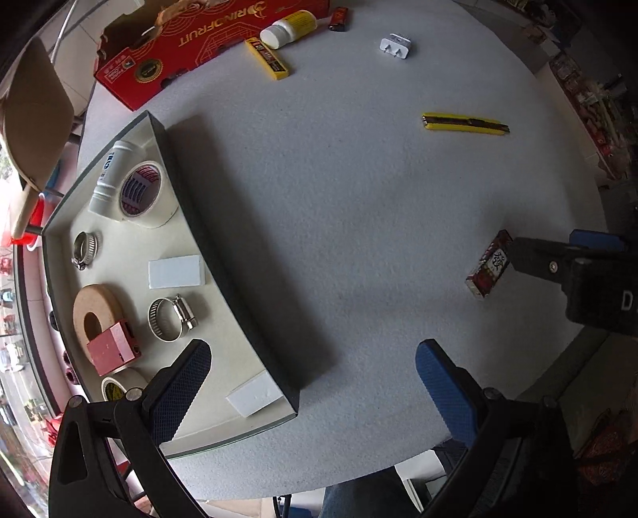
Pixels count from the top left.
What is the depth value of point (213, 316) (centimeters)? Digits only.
17.2
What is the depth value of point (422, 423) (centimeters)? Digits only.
17.1
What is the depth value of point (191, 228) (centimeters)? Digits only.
14.3
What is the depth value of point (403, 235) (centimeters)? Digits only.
17.9
